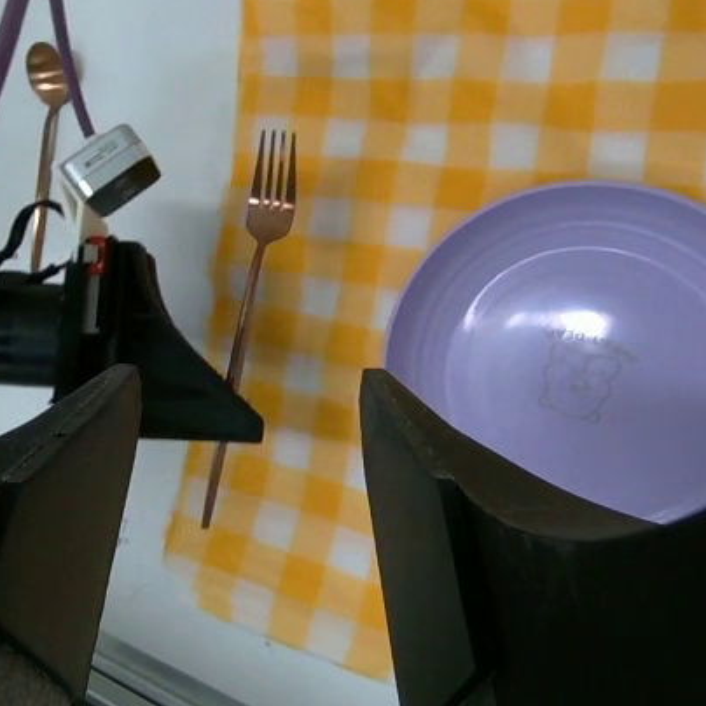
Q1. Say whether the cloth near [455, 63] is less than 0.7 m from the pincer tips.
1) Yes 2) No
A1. 1

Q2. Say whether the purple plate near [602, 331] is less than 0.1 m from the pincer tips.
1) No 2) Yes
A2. 1

